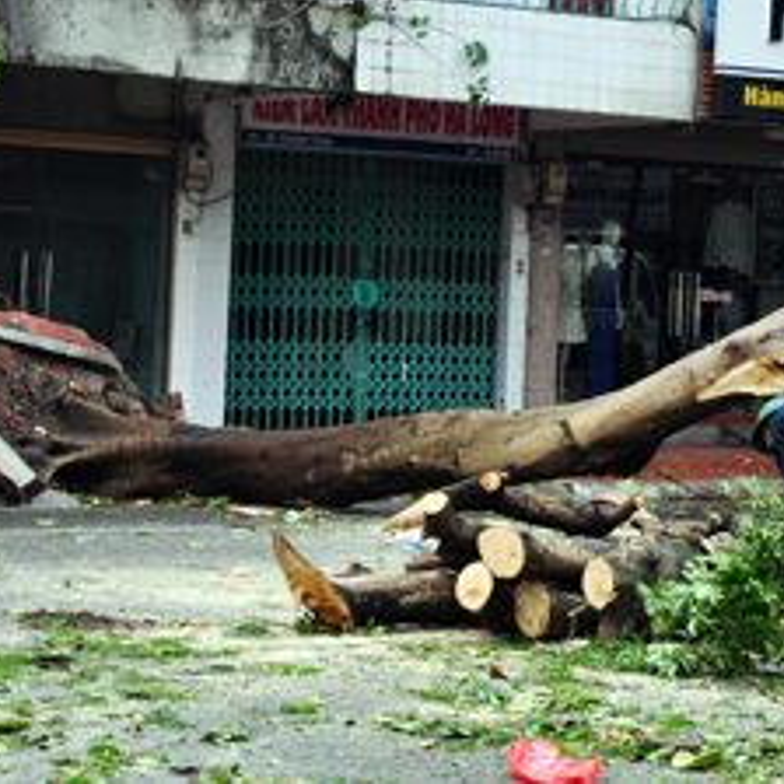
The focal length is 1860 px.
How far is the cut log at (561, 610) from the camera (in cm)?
838.3
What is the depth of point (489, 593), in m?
8.371
